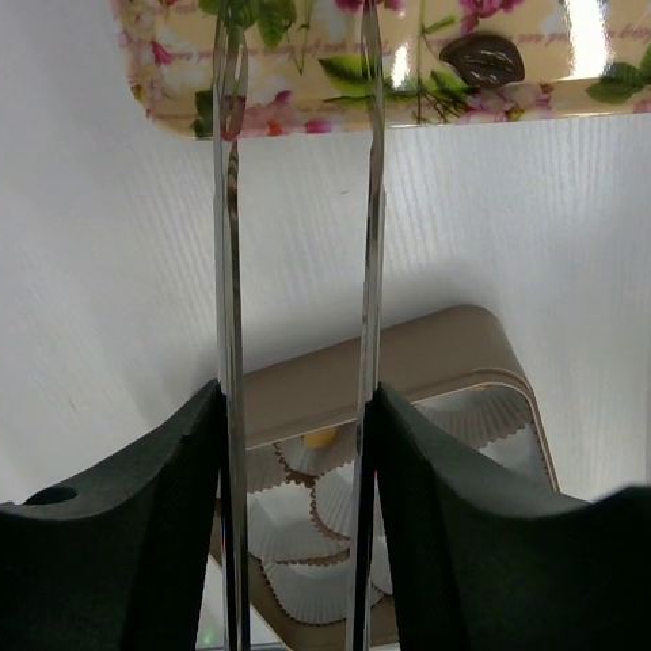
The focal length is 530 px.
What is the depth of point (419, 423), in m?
0.108
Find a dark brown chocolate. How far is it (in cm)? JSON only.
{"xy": [487, 61], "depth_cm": 19.6}
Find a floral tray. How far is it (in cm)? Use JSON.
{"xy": [598, 57], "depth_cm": 20.2}
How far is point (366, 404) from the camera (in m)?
0.140
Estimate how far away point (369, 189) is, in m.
0.233
